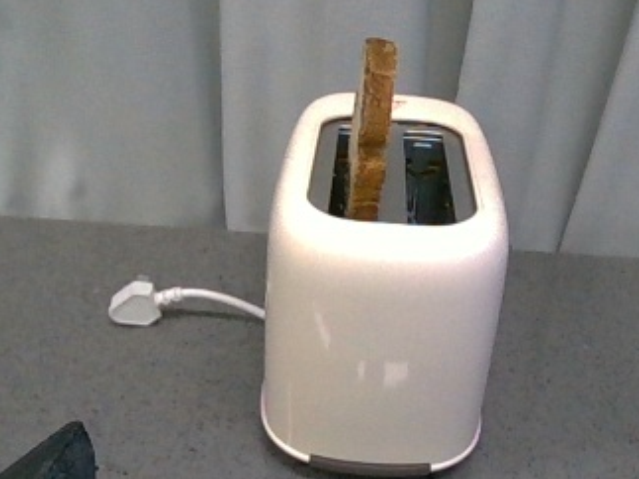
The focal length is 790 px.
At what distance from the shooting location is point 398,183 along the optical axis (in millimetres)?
451

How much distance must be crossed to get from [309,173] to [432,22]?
26.3 centimetres

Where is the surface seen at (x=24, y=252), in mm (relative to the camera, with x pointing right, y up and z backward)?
(-253, -12, -687)

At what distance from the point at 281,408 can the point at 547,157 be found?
0.359m

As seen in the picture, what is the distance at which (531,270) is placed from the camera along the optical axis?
0.687 meters

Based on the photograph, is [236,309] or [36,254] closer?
[236,309]

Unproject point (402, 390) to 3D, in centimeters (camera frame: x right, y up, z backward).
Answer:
(4.5, -8.2, -42.2)

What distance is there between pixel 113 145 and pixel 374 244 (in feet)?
1.307

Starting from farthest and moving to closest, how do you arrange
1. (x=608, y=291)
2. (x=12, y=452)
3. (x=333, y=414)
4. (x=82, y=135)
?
(x=82, y=135) → (x=608, y=291) → (x=12, y=452) → (x=333, y=414)

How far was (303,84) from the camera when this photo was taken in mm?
670

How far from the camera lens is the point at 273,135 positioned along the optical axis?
0.694 metres

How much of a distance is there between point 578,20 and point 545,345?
0.842ft

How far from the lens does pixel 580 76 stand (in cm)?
64.8

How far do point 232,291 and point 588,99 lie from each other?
0.333 m

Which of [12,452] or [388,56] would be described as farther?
[12,452]

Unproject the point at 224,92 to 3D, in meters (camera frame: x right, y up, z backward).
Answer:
(-0.079, 0.123, -0.681)

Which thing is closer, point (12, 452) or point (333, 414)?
point (333, 414)

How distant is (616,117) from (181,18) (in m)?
0.361

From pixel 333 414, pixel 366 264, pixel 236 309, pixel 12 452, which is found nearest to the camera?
pixel 366 264

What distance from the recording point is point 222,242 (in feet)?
2.330

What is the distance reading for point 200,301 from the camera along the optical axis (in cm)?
62.1

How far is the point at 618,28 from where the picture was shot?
62.7 centimetres

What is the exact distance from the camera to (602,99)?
0.655 m
